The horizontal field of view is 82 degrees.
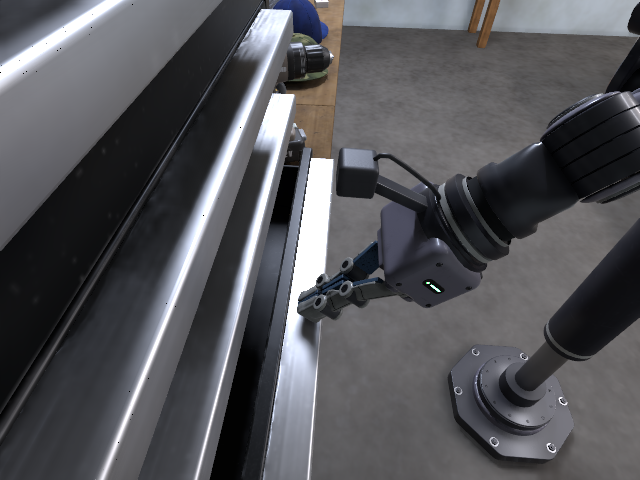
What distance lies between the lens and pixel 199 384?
217 millimetres

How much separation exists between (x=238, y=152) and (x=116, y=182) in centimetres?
7.9

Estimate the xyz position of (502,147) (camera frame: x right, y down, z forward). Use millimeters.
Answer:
(1120, -568, 2272)

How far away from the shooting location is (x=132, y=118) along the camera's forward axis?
16.8cm

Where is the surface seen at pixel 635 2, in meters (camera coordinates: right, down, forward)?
(2.954, -2.224, 3.464)

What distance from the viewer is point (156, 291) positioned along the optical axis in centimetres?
14.8

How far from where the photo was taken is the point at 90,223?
0.470 feet

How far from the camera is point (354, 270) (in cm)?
31.8

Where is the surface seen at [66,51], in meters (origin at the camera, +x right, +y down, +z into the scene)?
(-0.055, -0.041, 0.080)

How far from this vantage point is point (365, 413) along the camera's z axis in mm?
1194

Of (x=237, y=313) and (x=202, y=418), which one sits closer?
(x=202, y=418)

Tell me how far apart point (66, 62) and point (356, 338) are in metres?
1.37

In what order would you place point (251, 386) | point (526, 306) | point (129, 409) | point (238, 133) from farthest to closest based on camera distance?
point (526, 306)
point (251, 386)
point (238, 133)
point (129, 409)

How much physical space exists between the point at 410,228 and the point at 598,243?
1919mm

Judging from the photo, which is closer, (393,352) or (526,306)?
(393,352)

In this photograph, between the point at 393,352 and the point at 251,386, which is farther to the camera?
the point at 393,352

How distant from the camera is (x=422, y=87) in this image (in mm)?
2826

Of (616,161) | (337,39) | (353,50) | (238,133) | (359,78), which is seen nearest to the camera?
(616,161)

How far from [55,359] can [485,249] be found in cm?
22.3

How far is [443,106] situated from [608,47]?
217.6 centimetres

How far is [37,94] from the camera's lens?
7.3 centimetres

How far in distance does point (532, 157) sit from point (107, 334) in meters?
0.23

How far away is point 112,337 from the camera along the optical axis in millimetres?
134
